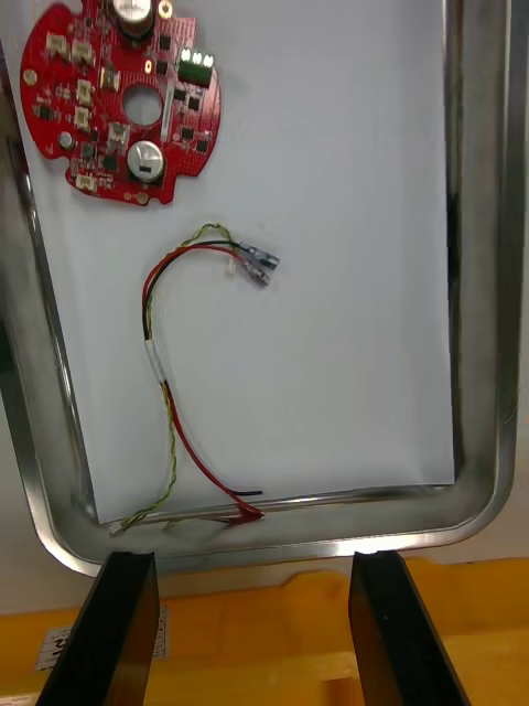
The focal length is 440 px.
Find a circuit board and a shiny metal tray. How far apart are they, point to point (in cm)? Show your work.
Circuit board: pixel (74, 86), depth ≈ 19.8 cm
Shiny metal tray: pixel (485, 55), depth ≈ 19.5 cm
Difference across the image ≈ 18.8 cm
Depth difference = 19.8 - 19.5 = 0.3 cm
Distance = √(difference across the image² + depth difference²) = √(18.8² + 0.3²) = 18.8 cm
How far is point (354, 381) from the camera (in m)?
0.25
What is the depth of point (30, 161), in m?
0.21
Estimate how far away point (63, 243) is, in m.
0.23
